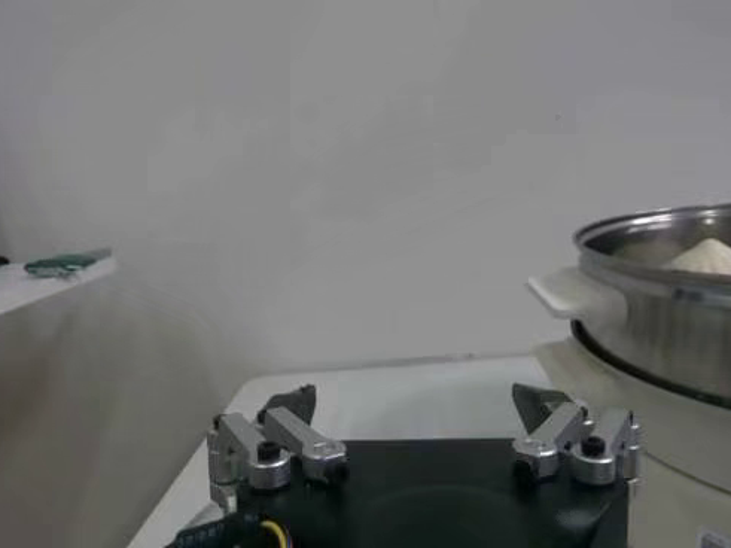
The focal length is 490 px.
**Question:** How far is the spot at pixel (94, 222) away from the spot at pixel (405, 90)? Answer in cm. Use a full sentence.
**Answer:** The distance of the spot at pixel (94, 222) from the spot at pixel (405, 90) is about 47.4 centimeters.

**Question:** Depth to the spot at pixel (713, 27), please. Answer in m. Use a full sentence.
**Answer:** The depth of the spot at pixel (713, 27) is 0.567 meters.

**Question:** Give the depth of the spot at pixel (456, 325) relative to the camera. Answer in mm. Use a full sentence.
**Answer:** Along the camera's viewing axis, the spot at pixel (456, 325) is 693 millimeters out.

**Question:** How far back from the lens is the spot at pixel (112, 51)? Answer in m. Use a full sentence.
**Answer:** From where the picture was taken, the spot at pixel (112, 51) is about 0.653 meters away.

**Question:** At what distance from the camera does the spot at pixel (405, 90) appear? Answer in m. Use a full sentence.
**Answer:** Relative to the camera, the spot at pixel (405, 90) sits at a depth of 0.624 meters.

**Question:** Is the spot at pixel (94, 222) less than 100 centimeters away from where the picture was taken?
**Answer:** yes

